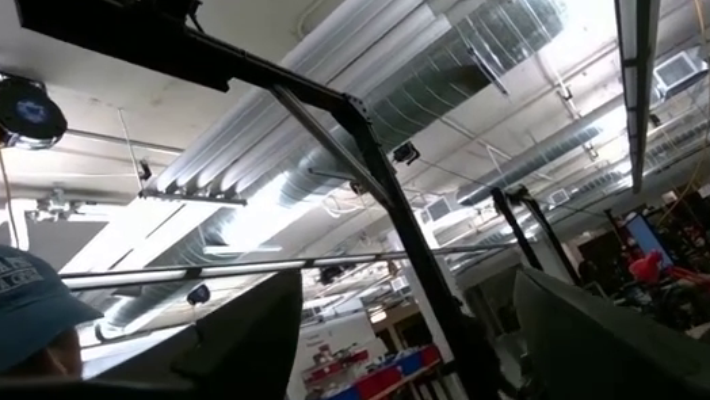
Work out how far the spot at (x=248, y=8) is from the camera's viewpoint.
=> approx. 201.2 centimetres
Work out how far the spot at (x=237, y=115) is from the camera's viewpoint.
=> approx. 221.8 centimetres
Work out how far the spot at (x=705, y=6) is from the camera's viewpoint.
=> approx. 352.0 centimetres
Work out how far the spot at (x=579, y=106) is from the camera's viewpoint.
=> approx. 445.8 centimetres
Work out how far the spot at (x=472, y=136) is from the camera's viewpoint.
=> approx. 426.5 centimetres
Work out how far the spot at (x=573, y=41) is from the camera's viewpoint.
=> approx. 342.2 centimetres
